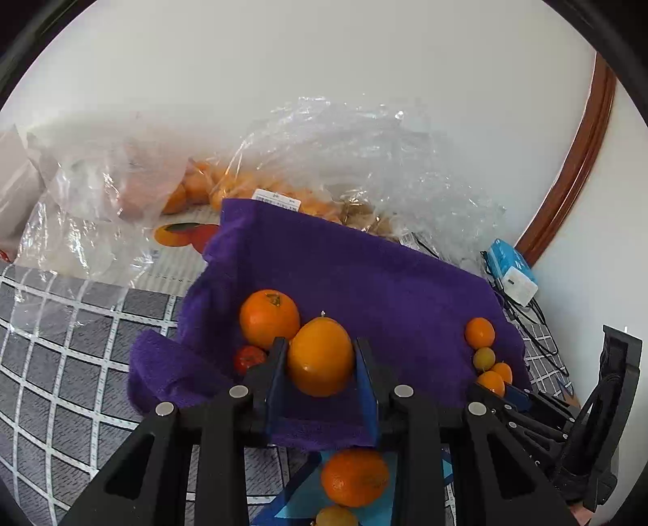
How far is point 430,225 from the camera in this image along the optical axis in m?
0.330

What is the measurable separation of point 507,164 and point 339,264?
0.430m

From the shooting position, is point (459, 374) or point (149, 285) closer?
point (149, 285)

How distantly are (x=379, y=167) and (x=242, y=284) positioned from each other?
0.825 feet

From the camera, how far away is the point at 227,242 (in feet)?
0.617

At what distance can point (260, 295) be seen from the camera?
0.164m

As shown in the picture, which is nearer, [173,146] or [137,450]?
[137,450]

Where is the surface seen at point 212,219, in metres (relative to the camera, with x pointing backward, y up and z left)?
(-0.268, 0.072, 0.126)

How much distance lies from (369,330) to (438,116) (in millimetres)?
346

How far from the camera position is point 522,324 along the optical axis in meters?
0.330

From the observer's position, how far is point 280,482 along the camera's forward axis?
11.1 centimetres

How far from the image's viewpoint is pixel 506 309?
34.2 centimetres

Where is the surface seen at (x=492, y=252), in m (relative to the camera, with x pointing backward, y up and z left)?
(-0.475, 0.067, -0.400)

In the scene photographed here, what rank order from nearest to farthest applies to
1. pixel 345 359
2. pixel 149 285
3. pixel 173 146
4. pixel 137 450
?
pixel 137 450 → pixel 345 359 → pixel 149 285 → pixel 173 146

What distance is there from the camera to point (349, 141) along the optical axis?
288mm

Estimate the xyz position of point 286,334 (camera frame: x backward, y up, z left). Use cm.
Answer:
(-15.8, -3.4, 2.2)

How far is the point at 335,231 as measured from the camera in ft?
0.847

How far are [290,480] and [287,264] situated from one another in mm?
184

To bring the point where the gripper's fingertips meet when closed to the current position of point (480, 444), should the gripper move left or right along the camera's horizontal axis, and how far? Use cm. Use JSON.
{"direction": "right", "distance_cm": 4.4}

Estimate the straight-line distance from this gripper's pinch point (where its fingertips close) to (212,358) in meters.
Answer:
0.064

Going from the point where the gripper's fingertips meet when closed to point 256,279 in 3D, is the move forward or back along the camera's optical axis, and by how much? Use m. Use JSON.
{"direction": "forward", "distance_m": 0.078}

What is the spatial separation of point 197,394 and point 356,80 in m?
0.383

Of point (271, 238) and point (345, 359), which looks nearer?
point (345, 359)

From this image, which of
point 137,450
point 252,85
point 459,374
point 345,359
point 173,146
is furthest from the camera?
point 173,146

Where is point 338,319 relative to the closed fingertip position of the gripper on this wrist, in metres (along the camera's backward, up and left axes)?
(-0.082, 0.002, -0.016)

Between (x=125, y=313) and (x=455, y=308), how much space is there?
344mm

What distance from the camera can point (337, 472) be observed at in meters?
0.107
